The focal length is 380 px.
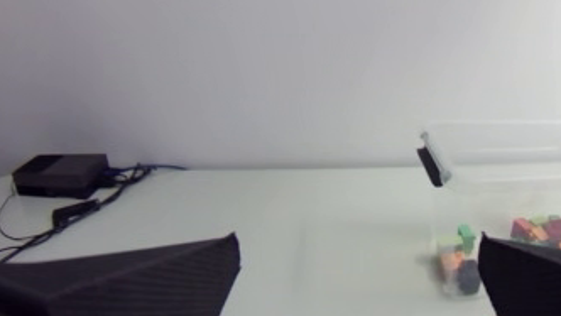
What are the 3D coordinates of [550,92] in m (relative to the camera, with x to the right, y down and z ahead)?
(0.574, -0.143, 0.668)

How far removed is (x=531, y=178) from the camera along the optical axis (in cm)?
30.7

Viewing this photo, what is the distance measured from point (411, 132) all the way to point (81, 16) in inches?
30.56

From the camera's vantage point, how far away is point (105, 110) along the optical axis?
2.721 feet

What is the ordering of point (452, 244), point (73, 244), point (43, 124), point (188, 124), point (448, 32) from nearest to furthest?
1. point (452, 244)
2. point (73, 244)
3. point (448, 32)
4. point (188, 124)
5. point (43, 124)

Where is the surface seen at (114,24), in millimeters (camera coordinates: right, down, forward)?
(-373, -279, 744)

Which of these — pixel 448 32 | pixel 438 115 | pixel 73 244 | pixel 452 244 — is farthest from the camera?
pixel 438 115

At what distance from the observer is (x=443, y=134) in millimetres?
480

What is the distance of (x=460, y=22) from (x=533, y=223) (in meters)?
0.46

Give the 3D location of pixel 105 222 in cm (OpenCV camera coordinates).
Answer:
(-33.0, 11.8, 65.7)

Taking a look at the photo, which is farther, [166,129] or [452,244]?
[166,129]

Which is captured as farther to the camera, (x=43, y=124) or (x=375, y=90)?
(x=43, y=124)

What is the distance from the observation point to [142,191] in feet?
2.52

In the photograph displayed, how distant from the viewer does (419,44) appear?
2.236 ft

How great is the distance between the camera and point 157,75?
778mm

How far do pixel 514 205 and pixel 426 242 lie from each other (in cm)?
20.8

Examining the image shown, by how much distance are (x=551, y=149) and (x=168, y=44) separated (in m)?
0.73

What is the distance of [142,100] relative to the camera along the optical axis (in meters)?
0.81

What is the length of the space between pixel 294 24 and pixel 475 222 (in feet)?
1.66

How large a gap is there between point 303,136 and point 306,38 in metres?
0.20

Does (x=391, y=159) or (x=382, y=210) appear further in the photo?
(x=391, y=159)

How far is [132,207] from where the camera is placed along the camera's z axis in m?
0.70

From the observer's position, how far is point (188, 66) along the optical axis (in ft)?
2.50
